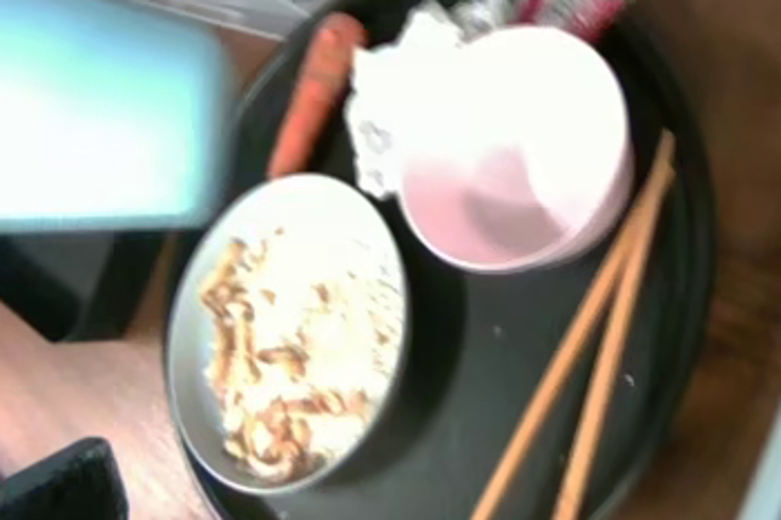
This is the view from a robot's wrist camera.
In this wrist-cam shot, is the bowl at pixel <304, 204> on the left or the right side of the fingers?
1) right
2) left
2) left
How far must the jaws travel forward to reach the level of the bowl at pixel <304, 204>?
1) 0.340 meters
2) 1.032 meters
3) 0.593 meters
1) 0.340 meters
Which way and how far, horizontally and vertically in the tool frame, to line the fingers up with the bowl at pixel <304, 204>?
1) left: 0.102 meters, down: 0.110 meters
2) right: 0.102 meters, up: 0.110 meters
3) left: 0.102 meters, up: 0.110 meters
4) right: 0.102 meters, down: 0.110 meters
1) left: 0.102 meters, down: 0.110 meters
